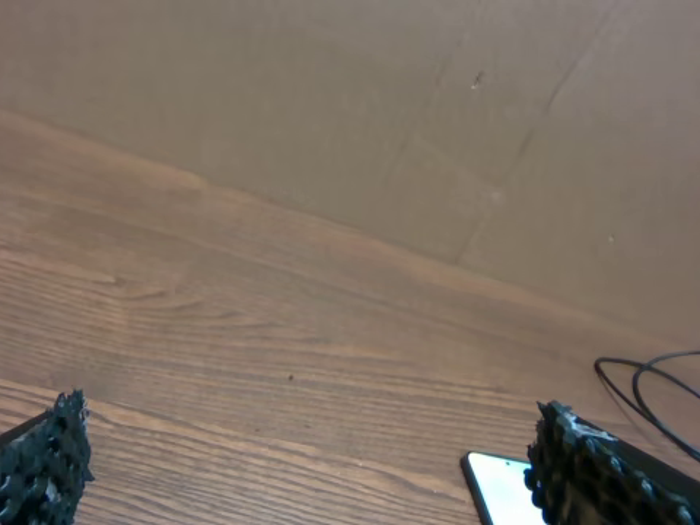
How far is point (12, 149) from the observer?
0.458 m

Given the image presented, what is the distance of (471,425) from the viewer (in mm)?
400

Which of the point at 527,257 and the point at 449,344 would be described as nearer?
the point at 449,344

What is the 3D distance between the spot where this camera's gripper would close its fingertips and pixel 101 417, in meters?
0.224

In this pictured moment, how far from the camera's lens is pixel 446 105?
0.588 meters

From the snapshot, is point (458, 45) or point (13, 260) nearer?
point (13, 260)

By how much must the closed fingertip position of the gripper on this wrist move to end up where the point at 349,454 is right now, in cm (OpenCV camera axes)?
(0.7, 9.5, 22.4)

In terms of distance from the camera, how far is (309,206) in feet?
2.065

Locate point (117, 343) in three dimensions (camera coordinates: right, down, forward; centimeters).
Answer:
(-15.9, 5.5, 31.3)

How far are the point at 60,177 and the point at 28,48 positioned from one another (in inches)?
6.95

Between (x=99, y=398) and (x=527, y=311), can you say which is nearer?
(x=99, y=398)

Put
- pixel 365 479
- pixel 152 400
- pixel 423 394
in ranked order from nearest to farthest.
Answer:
1. pixel 152 400
2. pixel 365 479
3. pixel 423 394

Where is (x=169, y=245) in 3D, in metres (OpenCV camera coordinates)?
(-0.170, -0.016, 0.435)

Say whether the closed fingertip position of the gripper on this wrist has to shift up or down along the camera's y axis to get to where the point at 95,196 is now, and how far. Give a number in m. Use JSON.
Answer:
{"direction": "up", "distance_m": 0.099}

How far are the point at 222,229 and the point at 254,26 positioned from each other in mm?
231

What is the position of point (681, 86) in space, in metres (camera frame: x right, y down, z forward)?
(0.406, -0.216, 0.607)

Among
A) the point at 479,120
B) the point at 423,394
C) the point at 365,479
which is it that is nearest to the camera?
the point at 365,479

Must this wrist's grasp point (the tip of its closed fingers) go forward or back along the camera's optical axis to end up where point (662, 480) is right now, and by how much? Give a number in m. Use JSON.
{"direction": "back", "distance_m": 0.027}

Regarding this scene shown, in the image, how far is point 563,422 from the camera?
9.1 cm

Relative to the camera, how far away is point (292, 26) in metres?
0.526

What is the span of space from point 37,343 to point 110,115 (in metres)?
0.357

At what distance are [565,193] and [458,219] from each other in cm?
14.6

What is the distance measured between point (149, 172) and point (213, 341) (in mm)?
281

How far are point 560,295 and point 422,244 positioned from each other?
0.242 meters

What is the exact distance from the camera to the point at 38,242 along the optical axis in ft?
1.188

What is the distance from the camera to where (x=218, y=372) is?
330 millimetres

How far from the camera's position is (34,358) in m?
0.276
